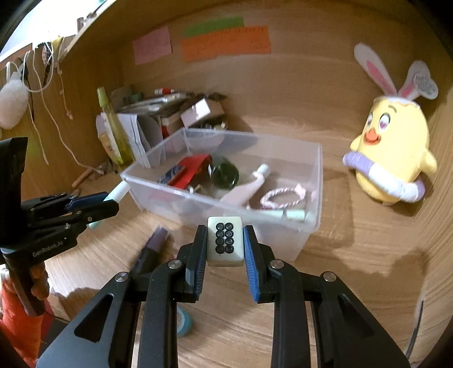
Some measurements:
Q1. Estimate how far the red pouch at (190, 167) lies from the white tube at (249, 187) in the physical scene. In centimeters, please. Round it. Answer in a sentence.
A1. The Euclidean distance from the white tube at (249, 187) to the red pouch at (190, 167) measures 11 cm.

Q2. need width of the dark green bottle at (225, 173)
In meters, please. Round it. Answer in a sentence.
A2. To fit around the dark green bottle at (225, 173), the fingers should spread 0.04 m.

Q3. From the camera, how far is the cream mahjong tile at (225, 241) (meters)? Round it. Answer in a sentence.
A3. The camera sees the cream mahjong tile at (225, 241) at a depth of 0.11 m.

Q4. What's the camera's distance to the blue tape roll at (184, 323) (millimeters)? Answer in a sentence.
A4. The z-distance from the camera to the blue tape roll at (184, 323) is 124 mm.

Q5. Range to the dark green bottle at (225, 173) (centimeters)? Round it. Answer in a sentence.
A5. The dark green bottle at (225, 173) has a depth from the camera of 25 cm.

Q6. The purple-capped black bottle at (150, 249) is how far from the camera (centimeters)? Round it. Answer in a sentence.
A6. The distance between the lens and the purple-capped black bottle at (150, 249) is 19 cm.

